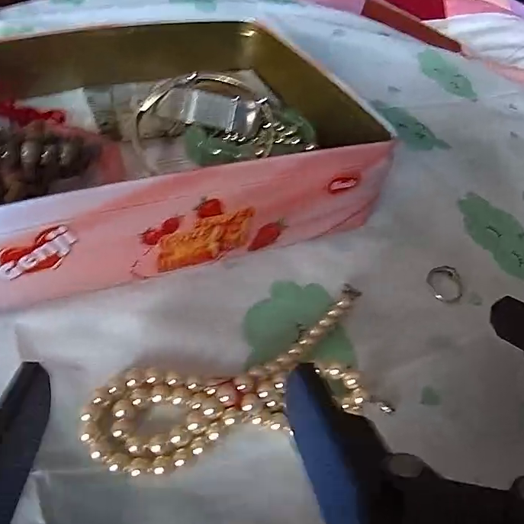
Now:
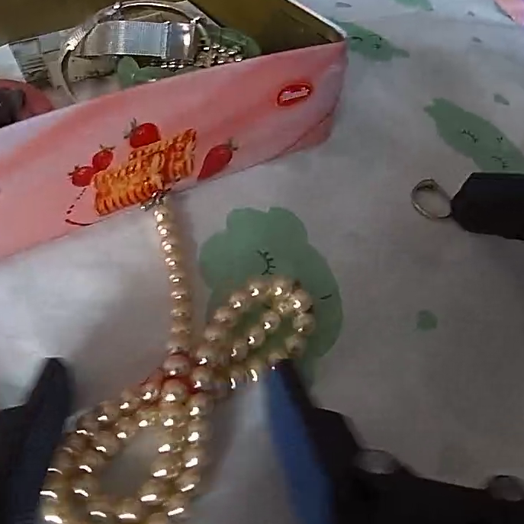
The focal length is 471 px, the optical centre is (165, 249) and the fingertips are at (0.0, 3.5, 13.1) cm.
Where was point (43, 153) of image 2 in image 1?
[122, 214]
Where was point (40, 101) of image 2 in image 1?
[114, 156]
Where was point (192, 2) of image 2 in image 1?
[257, 73]
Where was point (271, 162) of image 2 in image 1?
[315, 240]
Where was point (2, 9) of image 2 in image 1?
[78, 55]
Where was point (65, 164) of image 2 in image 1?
[139, 225]
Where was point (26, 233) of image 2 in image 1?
[94, 278]
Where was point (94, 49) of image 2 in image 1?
[165, 112]
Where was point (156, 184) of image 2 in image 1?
[213, 251]
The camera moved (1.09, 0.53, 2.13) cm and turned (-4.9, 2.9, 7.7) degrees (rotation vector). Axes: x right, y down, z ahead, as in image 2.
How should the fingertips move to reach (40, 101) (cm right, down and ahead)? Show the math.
In image 1: (114, 156)
Lens distortion: too large to triangulate
Depth ≈ 19.1 cm
Right of the camera ≈ -5.4 cm
Down from the camera ≈ -6.4 cm
Offset = (right, down, depth) − fingertips = (-5.4, -6.4, 19.1) − (0.0, 3.5, 13.1) = (-5.4, -9.9, 6.0) cm
Would the fingertips close on that exact spot? no
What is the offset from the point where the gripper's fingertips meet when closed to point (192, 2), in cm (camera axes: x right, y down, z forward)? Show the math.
In image 1: (257, 73)
Lens distortion: too large to triangulate
Depth ≈ 26.0 cm
Right of the camera ≈ 1.6 cm
Down from the camera ≈ -15.2 cm
Offset = (right, down, depth) − fingertips = (1.6, -15.2, 26.0) − (0.0, 3.5, 13.1) = (1.6, -18.7, 12.9) cm
Would the fingertips close on that exact spot? no
